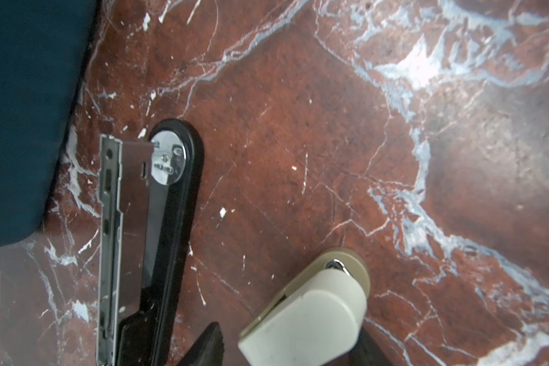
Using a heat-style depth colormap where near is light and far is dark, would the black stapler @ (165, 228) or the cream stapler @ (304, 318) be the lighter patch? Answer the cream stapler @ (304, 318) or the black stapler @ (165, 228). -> the cream stapler
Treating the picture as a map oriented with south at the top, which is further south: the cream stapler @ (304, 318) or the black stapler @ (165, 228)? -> the black stapler
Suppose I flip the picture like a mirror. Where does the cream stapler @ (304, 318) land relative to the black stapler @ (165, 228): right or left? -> left
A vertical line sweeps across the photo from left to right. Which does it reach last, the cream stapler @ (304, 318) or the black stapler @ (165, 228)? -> the cream stapler
